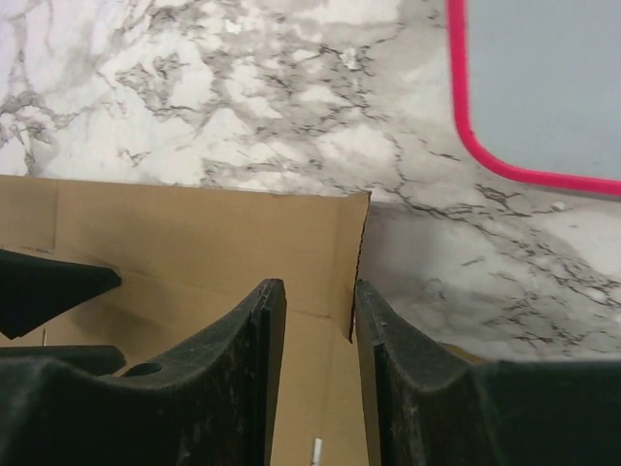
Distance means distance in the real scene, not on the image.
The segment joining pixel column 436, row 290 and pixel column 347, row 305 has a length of 0.042 m.
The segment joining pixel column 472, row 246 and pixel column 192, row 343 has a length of 0.126 m.
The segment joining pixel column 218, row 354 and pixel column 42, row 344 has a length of 0.335 m.
